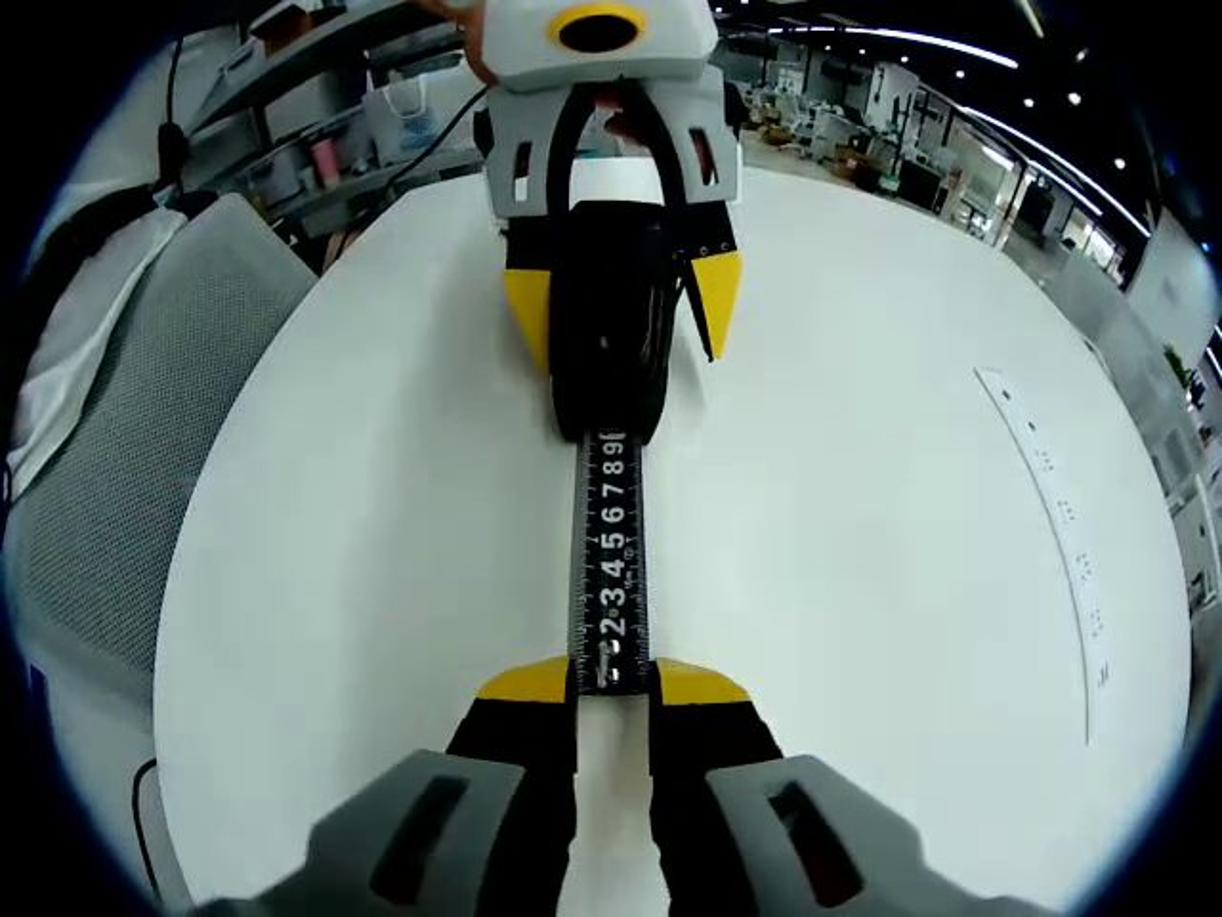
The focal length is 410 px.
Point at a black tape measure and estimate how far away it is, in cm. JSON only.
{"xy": [608, 639], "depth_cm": 11.8}
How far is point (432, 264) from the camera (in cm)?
27.4
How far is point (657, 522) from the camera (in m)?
0.153
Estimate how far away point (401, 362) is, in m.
0.207
